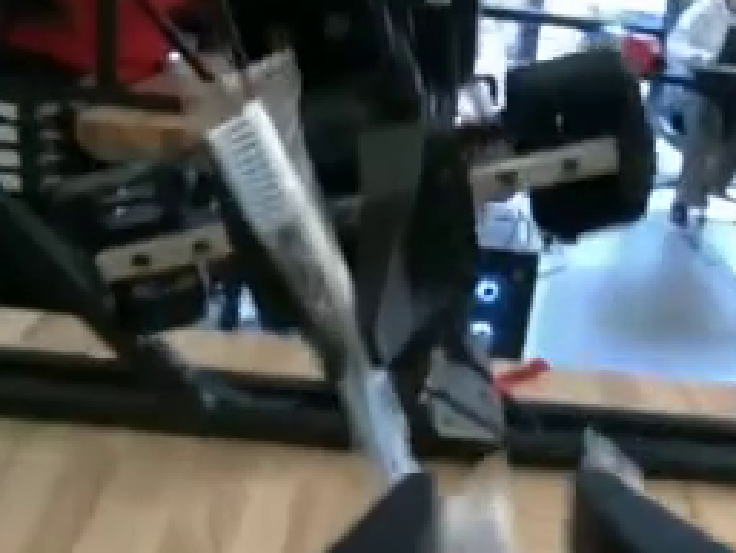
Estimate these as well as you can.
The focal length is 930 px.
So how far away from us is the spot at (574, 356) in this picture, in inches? Approx. 111.3 in
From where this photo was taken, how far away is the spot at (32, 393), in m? Approx. 0.656 m
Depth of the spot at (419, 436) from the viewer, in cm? Approx. 64.7 cm
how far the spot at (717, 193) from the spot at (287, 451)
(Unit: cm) Approx. 385.6 cm
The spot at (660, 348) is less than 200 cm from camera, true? No
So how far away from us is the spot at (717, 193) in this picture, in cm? Approx. 410.7 cm
